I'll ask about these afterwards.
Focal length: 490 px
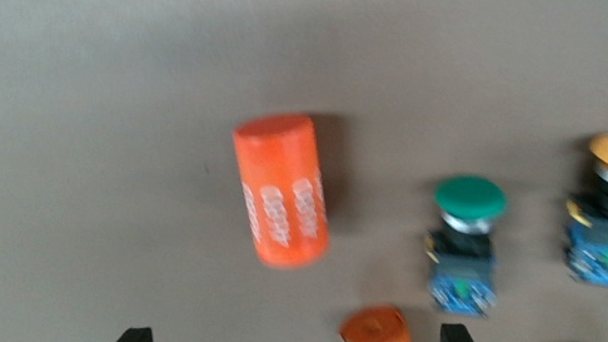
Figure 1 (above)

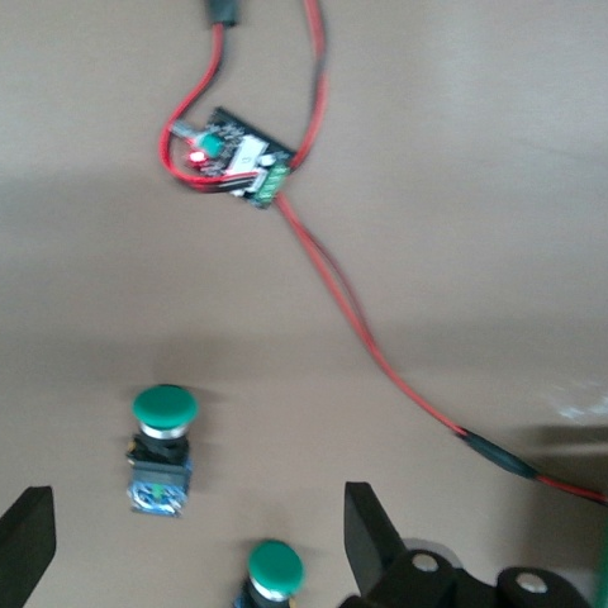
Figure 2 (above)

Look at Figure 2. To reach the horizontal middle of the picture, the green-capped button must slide right.
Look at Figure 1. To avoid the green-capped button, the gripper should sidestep left.
